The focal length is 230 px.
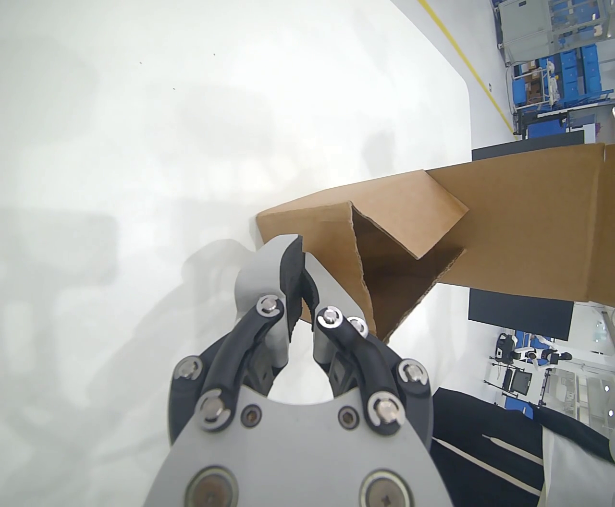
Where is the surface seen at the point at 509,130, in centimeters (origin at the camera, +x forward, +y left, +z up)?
(429.4, -420.1, 254.0)

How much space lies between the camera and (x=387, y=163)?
0.870 feet

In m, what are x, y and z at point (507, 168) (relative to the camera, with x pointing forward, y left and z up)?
(0.101, -0.096, 0.041)

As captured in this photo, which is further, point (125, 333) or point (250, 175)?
point (250, 175)

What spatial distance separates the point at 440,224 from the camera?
10.9 centimetres

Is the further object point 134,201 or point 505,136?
point 505,136

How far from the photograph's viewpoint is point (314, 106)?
190 mm

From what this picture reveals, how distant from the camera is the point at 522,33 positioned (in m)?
3.455

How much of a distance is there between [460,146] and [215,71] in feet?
1.545

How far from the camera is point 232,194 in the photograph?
0.149m

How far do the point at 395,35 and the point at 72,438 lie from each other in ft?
1.500

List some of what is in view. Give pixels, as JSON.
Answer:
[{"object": "carton", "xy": [504, 230]}]

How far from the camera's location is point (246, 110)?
0.500 ft

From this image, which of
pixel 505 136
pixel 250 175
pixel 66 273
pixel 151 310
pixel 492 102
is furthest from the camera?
pixel 505 136

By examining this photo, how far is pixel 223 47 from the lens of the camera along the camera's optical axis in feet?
0.455

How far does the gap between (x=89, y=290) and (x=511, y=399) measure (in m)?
6.524

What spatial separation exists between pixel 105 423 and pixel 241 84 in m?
0.214

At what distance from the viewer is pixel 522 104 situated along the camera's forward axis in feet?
15.215
